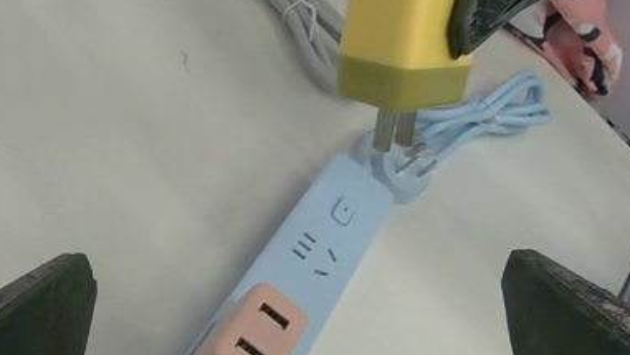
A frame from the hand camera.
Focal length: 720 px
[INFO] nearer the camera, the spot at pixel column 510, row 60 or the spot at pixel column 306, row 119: spot at pixel column 306, row 119
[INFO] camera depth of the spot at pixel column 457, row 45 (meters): 0.21
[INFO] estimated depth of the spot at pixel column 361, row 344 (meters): 0.38
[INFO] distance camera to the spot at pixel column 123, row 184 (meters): 0.36
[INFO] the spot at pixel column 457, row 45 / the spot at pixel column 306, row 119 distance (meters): 0.25
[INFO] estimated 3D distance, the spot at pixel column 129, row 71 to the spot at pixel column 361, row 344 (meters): 0.20
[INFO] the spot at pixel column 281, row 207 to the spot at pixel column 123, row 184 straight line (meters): 0.09
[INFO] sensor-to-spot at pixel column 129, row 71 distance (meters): 0.40
